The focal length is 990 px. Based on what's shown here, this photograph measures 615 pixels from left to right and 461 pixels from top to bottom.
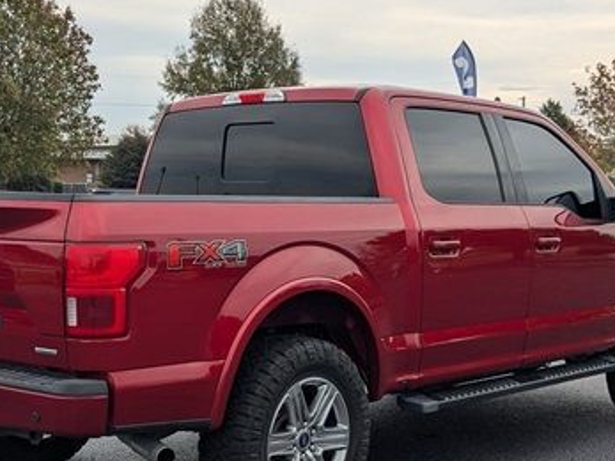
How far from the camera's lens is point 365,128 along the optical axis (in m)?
4.84

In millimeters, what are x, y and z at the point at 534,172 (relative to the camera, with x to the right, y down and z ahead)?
(1284, -323, 5760)

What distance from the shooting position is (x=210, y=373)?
12.4 ft

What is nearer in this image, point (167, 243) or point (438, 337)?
point (167, 243)

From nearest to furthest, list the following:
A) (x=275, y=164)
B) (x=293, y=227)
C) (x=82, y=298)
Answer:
(x=82, y=298) < (x=293, y=227) < (x=275, y=164)

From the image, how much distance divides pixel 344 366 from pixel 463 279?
98cm

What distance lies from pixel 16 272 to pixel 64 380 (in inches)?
17.4

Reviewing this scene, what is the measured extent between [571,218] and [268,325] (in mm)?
2360

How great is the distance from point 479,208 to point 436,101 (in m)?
0.59

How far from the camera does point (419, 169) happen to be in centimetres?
492

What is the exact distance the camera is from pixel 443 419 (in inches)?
260

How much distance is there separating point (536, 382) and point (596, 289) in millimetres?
845

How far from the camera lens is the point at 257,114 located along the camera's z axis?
5248 millimetres

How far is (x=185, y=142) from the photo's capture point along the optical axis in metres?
5.54

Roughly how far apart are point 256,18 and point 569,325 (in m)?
40.5

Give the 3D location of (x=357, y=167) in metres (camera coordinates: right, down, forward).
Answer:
(0.24, -0.30, 4.87)

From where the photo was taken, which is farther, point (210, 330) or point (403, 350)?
point (403, 350)

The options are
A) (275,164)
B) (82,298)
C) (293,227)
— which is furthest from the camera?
(275,164)

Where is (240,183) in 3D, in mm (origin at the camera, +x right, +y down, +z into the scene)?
(-357, -247, 5245)

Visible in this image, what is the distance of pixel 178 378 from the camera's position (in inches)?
145

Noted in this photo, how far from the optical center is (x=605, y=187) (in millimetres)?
6216

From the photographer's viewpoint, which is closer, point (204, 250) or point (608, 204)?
point (204, 250)

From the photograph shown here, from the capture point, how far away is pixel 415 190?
15.8 feet
